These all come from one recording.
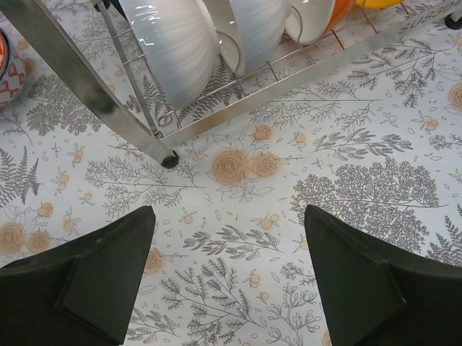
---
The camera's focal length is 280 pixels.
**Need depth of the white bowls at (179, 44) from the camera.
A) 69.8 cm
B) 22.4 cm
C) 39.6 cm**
B) 22.4 cm

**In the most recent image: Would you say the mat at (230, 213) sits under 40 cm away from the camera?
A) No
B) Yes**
B) Yes

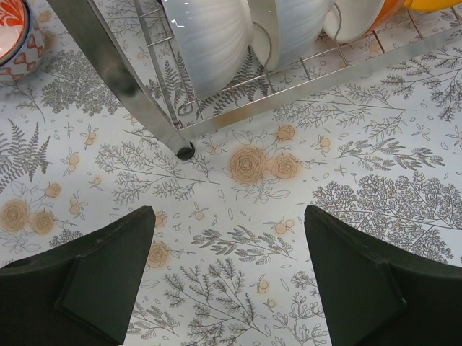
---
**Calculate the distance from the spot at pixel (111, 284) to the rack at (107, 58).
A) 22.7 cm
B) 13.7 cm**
B) 13.7 cm

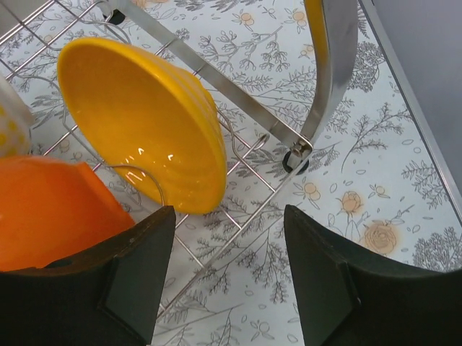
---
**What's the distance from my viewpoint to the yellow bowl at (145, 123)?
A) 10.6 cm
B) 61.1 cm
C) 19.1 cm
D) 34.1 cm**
C) 19.1 cm

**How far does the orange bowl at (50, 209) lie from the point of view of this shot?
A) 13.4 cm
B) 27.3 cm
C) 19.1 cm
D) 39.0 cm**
A) 13.4 cm

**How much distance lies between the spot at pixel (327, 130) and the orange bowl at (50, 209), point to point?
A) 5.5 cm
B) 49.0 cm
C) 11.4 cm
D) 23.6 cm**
D) 23.6 cm

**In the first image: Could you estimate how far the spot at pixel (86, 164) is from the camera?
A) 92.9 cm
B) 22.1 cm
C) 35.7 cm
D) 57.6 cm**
C) 35.7 cm

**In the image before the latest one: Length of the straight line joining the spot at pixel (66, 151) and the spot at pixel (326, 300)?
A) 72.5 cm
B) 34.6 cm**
B) 34.6 cm

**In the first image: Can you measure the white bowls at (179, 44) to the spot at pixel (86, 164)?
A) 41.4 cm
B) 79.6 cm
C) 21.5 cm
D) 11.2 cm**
C) 21.5 cm

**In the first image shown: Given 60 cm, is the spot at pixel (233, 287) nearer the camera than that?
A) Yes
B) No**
A) Yes

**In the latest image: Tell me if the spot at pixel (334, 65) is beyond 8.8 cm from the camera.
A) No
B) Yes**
B) Yes

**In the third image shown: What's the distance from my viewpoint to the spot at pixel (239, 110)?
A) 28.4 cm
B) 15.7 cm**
A) 28.4 cm

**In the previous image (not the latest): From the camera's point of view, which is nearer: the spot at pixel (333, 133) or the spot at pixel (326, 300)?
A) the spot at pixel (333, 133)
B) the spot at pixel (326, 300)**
B) the spot at pixel (326, 300)

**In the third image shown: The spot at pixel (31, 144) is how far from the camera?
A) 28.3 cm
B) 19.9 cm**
A) 28.3 cm

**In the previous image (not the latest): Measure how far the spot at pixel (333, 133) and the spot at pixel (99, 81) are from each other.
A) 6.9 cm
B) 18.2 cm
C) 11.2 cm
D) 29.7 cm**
D) 29.7 cm

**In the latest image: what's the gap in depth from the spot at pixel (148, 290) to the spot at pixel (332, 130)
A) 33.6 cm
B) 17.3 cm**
B) 17.3 cm

